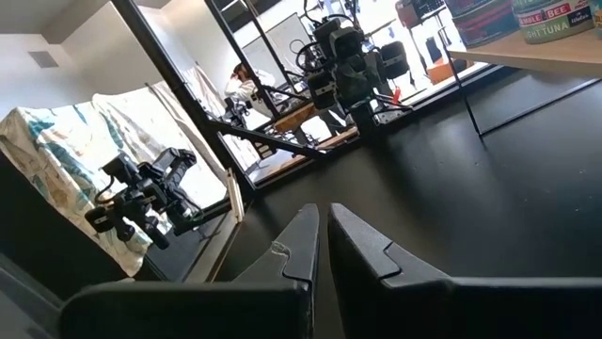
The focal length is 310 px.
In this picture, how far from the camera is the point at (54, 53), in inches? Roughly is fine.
144 inches or so.

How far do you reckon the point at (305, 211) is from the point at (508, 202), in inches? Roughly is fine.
About 13 inches.

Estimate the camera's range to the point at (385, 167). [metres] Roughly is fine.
Roughly 0.58 metres from the viewpoint.

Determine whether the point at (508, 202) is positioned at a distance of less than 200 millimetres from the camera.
No

